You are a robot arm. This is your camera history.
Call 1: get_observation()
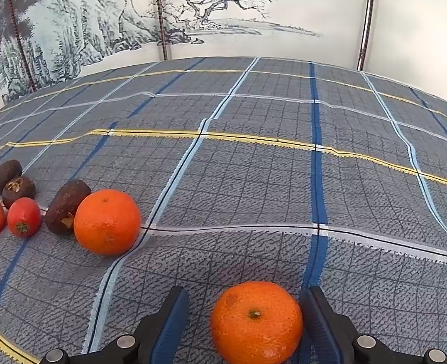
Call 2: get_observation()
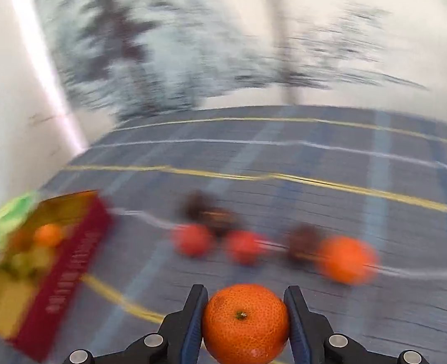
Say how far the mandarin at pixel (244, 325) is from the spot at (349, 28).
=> About 0.686 m.
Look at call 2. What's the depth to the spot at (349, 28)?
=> About 0.505 m.
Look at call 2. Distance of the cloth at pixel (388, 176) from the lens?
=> About 0.288 m.
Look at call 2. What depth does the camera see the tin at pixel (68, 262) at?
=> About 0.247 m.
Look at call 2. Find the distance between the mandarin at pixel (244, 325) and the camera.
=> About 0.084 m.
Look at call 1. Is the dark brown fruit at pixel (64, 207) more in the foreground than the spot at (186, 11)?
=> Yes.
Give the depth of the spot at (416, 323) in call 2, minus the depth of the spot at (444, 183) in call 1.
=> -0.044 m.
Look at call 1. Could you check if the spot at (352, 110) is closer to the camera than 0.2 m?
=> No.
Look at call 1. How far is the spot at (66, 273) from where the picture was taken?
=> About 0.134 m.
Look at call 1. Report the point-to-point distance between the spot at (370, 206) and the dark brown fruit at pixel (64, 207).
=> About 0.207 m.
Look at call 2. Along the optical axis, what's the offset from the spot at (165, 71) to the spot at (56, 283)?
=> About -0.561 m.
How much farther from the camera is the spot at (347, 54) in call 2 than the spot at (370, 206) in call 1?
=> 0.389 m.
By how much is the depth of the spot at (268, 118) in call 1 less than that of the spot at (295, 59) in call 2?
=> 0.370 m.
